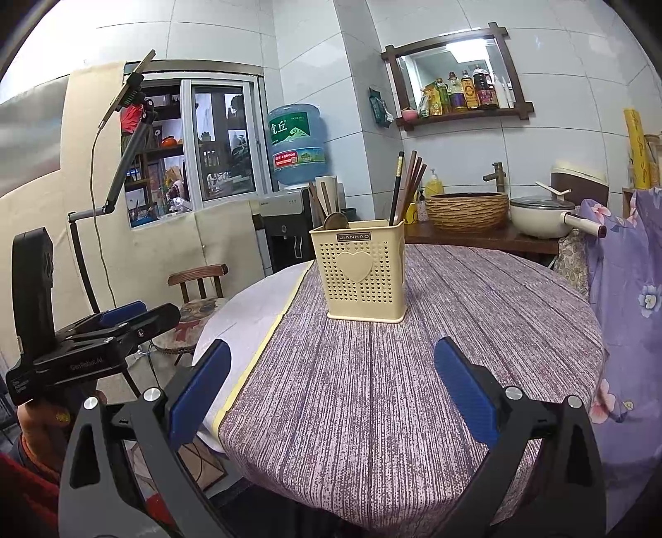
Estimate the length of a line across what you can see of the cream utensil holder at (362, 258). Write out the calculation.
True span ≈ 13.3 cm
Opposite edges: (320, 273), (403, 271)
Apparent span = √((403 − 320)² + (273 − 271)²) = 83 px
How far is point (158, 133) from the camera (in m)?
0.937
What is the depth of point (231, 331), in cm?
43.6
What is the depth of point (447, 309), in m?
0.399
